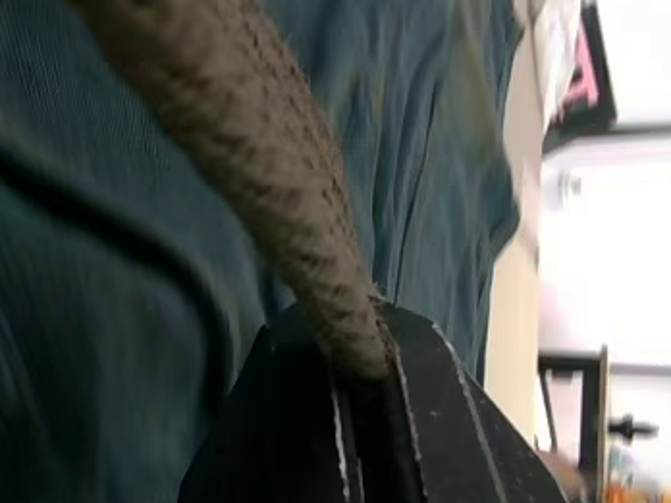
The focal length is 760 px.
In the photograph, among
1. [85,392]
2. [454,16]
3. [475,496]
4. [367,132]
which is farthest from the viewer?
[454,16]

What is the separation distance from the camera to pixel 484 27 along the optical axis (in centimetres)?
41.9

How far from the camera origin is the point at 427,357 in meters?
0.073

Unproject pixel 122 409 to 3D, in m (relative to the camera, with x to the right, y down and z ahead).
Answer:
(-0.035, 0.026, 0.123)

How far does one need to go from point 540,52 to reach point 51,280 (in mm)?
568

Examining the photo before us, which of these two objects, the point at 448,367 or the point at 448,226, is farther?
the point at 448,226

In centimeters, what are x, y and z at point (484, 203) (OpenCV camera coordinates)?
(8.2, -2.7, 43.6)

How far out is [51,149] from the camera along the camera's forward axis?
0.113 m

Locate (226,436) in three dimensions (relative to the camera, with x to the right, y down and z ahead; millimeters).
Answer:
(-10, 16, 66)

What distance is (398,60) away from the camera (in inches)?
10.86

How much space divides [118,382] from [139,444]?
13 mm

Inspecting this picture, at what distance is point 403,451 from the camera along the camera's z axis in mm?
64

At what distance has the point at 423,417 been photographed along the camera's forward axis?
0.066 meters

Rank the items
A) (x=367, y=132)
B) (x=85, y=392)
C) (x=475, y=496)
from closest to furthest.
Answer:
(x=475, y=496)
(x=85, y=392)
(x=367, y=132)

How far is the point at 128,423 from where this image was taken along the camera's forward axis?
12.5cm

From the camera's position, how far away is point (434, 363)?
7.2cm

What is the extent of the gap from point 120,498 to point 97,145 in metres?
0.058

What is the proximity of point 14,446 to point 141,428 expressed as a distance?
3.0 cm

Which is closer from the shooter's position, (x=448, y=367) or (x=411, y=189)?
(x=448, y=367)

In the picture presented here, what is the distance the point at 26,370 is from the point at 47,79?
0.044m

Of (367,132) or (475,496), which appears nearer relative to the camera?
(475,496)

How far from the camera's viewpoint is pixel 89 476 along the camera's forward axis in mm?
114
